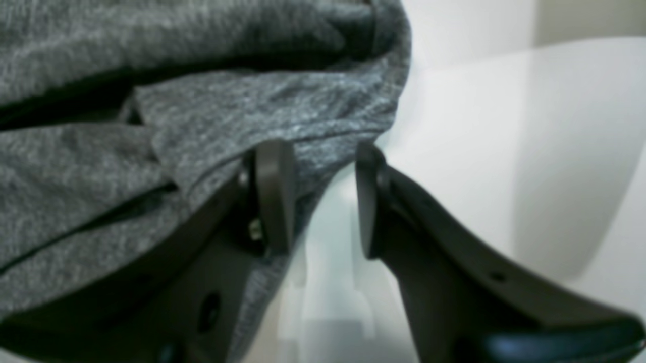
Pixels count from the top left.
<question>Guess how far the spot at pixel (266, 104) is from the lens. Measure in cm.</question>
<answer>11.8 cm</answer>
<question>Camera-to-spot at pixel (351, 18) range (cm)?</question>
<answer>12.4 cm</answer>
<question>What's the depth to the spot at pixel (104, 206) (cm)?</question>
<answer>11.1 cm</answer>
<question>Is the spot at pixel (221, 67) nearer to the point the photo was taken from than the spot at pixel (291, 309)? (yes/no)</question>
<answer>yes</answer>
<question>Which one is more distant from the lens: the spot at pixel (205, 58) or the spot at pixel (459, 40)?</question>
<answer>the spot at pixel (459, 40)</answer>
